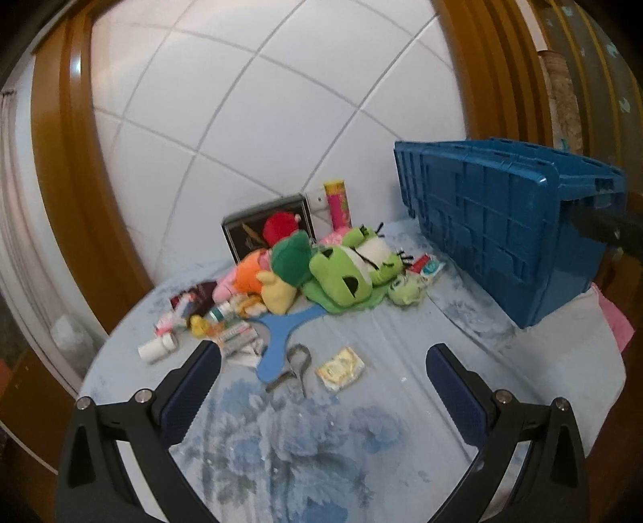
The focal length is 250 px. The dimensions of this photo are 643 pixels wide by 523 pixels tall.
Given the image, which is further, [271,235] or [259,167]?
[259,167]

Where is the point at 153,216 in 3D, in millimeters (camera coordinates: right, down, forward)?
(-682, -228, 829)

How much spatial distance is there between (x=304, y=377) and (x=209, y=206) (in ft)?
2.402

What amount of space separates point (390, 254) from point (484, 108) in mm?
721

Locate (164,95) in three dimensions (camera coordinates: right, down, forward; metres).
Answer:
(-0.580, -0.657, 0.601)

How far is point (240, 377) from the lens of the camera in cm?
42.1

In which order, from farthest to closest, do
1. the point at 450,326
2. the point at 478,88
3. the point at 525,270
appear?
the point at 478,88
the point at 450,326
the point at 525,270

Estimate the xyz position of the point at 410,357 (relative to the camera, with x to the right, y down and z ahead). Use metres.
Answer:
(0.152, 0.144, 0.382)

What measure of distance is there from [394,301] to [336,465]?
0.331 metres

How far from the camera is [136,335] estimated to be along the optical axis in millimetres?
606

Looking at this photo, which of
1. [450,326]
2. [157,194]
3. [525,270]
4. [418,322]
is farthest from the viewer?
[157,194]

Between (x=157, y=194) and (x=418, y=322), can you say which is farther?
(x=157, y=194)

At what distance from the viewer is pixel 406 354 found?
388 millimetres

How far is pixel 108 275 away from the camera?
2.552 ft

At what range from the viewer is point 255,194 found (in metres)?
0.843

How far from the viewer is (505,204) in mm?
275

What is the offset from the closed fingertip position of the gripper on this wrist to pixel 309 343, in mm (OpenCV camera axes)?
(-21, 104, 337)

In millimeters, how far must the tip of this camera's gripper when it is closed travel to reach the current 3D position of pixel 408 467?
259

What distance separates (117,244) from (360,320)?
3.157 feet

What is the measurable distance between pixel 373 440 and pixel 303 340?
0.812 feet

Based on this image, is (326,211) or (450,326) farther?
(326,211)

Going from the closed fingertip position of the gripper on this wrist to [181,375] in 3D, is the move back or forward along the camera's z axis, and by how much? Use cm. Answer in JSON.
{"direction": "back", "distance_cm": 5.2}

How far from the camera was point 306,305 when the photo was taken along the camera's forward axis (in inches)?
22.45

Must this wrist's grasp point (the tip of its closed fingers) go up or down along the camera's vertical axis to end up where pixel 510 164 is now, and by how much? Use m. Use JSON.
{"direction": "up", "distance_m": 0.187}

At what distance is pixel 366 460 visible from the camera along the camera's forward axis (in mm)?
251

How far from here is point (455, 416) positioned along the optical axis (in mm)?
75

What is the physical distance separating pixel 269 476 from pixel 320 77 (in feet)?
3.378
